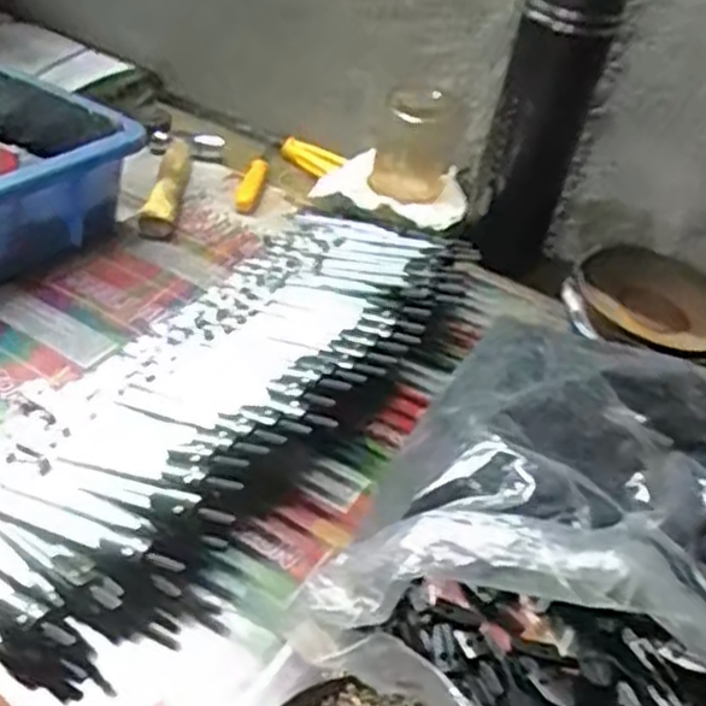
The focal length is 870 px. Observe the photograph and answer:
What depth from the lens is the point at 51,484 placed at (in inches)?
15.92

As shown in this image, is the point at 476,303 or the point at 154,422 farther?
the point at 476,303

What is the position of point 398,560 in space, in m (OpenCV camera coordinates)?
(0.017, 0.080, 0.334)

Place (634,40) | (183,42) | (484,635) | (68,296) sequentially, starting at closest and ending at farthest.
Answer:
(484,635) < (68,296) < (634,40) < (183,42)

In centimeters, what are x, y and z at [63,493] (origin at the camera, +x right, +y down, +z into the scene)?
(-13.5, 6.5, 40.0)

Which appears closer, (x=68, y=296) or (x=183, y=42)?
(x=68, y=296)

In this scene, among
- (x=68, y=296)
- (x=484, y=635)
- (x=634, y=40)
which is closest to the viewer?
(x=484, y=635)

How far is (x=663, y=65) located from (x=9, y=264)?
458 millimetres

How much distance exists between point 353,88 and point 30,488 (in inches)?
18.09

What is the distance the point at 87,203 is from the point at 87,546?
0.257 m

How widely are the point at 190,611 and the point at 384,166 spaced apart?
16.25 inches

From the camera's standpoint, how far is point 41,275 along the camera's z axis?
57.1cm

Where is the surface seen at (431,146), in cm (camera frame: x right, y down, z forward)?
(6.2, -16.2, 68.1)

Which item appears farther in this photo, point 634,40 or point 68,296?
point 634,40

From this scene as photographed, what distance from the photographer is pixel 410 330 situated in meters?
0.506

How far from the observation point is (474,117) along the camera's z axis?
67.5cm

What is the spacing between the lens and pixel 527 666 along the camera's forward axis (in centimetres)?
38.4

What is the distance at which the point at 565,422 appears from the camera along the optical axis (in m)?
0.414

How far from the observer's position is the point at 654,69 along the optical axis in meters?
0.607

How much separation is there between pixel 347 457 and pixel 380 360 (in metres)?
0.058

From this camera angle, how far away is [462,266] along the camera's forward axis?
0.596m

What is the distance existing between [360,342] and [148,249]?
0.673 ft

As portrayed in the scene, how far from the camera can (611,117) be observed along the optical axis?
633mm
